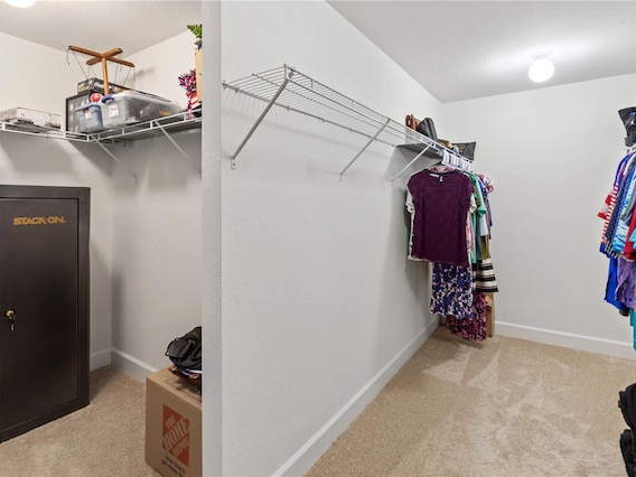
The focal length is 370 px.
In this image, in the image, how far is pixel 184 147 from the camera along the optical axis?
7.63ft

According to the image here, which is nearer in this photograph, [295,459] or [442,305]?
[295,459]

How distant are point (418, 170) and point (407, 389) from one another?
1.73 metres

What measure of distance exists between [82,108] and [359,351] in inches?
90.7

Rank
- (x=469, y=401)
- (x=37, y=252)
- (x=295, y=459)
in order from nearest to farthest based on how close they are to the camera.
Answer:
(x=295, y=459) → (x=37, y=252) → (x=469, y=401)

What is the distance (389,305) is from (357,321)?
0.51m

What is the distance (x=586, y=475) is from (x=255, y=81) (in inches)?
92.0

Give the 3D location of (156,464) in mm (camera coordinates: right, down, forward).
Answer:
(-785, 1093, 1766)

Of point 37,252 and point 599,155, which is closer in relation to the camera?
point 37,252

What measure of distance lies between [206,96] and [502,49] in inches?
86.9

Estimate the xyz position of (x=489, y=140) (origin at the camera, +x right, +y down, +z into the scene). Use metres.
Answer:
(1.70, -0.97, 3.75)

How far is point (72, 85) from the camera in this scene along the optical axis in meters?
2.61

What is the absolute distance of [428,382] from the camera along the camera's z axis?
271 centimetres

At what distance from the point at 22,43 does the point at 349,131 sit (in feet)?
7.30

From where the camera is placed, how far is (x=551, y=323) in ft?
11.7

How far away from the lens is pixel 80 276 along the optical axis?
2.26 metres

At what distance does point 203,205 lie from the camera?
1396 millimetres

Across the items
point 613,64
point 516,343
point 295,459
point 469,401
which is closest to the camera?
point 295,459

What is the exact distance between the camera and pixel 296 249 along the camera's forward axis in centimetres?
171

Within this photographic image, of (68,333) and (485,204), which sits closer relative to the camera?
(68,333)

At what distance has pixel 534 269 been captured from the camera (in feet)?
11.9

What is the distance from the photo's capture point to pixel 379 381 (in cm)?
253

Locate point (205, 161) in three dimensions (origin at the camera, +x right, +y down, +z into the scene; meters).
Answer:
(-0.42, -0.29, 1.37)
